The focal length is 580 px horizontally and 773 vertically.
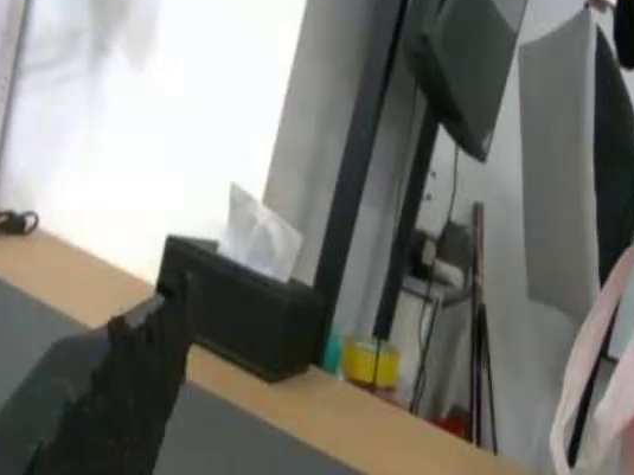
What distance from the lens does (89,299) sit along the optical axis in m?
0.84

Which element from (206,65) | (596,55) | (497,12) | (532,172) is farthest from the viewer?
(532,172)

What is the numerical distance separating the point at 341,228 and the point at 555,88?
41.99 inches

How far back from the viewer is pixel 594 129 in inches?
63.58

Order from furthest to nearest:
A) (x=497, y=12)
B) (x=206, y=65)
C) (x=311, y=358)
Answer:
1. (x=497, y=12)
2. (x=206, y=65)
3. (x=311, y=358)

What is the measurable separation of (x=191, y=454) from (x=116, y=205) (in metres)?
0.62

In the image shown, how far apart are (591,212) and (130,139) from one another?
4.166ft

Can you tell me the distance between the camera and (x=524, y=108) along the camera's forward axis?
2.02m

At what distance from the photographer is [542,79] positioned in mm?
1878

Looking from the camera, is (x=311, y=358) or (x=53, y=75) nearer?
(x=311, y=358)

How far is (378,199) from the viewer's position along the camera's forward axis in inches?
52.64

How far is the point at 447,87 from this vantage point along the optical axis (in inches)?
41.19

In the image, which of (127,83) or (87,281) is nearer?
(87,281)

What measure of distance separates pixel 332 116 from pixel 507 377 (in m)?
2.22

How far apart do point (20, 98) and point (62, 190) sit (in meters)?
0.16

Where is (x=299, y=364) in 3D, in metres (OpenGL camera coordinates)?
(-0.023, -0.138, -0.838)

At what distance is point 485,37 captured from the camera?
4.122ft

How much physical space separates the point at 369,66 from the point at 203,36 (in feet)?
0.93

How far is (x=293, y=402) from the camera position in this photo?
738 millimetres

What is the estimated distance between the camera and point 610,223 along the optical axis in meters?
1.72

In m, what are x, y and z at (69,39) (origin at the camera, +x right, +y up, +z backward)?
(-0.436, 0.262, -1.129)

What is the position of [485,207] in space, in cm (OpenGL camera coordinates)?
(91.3, 11.9, -305.8)

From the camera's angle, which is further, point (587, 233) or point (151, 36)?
point (587, 233)
